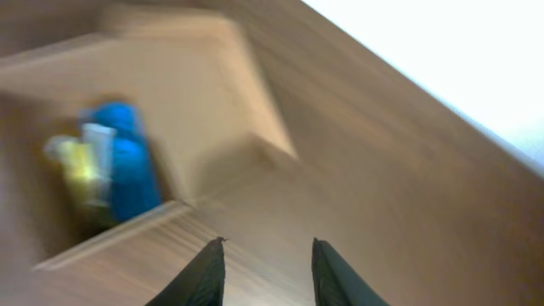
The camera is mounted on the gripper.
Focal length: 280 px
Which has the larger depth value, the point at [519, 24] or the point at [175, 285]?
It's the point at [519, 24].
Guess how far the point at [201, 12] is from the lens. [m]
It's about 0.413 m away.
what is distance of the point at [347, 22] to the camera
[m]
It's 0.457 m away.
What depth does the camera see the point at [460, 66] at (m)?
I'd say 0.429 m.
